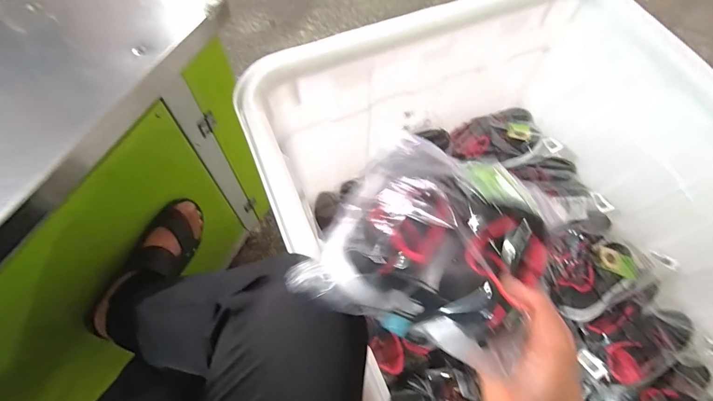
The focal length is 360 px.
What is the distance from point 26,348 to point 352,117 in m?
0.625

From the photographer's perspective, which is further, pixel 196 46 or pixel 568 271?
pixel 568 271

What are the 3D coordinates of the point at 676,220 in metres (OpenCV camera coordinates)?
(0.623, 0.039, 0.701)

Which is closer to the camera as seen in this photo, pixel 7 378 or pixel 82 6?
pixel 7 378

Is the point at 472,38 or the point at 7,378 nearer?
the point at 7,378

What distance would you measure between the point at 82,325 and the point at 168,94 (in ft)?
1.278

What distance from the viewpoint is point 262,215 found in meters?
1.119

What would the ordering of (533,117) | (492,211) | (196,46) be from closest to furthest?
(492,211) < (196,46) < (533,117)

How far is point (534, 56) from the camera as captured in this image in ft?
2.639

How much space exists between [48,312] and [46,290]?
35 millimetres

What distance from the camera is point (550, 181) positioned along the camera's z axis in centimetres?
81.3

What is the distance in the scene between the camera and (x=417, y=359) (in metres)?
0.700

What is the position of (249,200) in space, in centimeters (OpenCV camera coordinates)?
(-30.2, -0.1, 101.4)

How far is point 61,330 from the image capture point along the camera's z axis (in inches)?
21.47

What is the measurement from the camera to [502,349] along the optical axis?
0.260 meters

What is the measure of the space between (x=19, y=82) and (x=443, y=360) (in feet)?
2.668

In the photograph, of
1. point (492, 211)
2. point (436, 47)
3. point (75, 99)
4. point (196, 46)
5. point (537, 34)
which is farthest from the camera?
point (537, 34)

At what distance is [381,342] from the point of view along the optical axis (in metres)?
0.705

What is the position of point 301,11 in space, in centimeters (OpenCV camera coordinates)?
(-24.0, -81.9, 156.6)

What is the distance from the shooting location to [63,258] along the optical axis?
53.4 cm

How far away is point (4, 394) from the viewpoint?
18.92 inches

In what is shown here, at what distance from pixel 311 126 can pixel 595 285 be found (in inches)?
24.82

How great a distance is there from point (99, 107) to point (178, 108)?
13.6 centimetres
